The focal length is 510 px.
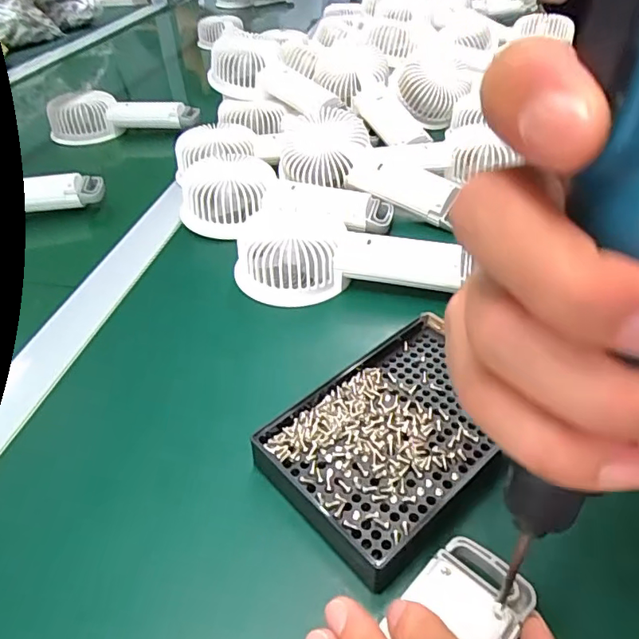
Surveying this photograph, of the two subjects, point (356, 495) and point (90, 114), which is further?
point (90, 114)

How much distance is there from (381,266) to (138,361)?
0.571 ft

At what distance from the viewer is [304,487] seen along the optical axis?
0.245 m

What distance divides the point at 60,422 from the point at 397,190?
0.305 metres

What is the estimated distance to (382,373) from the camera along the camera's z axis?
29.7 cm

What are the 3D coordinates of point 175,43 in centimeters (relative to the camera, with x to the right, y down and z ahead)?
(-31.4, -60.3, 112.1)

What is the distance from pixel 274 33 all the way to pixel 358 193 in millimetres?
464

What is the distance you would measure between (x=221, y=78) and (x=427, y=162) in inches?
9.96

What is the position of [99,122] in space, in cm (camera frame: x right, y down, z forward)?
(-25.8, -23.1, 60.2)

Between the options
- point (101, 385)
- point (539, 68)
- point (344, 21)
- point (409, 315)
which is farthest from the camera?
point (344, 21)

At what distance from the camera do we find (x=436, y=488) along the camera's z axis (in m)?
0.242

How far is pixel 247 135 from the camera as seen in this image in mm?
508

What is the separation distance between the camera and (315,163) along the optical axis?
44.7cm

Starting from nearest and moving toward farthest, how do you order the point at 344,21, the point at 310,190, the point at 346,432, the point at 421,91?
the point at 346,432, the point at 310,190, the point at 421,91, the point at 344,21

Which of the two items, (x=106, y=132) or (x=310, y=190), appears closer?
(x=310, y=190)

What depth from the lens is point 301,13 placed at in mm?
1216

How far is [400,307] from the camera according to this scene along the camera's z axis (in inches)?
14.33

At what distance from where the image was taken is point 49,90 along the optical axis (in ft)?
3.340

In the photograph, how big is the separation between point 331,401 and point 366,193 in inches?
8.76

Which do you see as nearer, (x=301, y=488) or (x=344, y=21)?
(x=301, y=488)

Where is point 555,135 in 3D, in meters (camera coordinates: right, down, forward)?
(0.042, -0.033, 0.091)

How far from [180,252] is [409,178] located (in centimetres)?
20.2

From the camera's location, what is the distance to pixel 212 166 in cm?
44.6
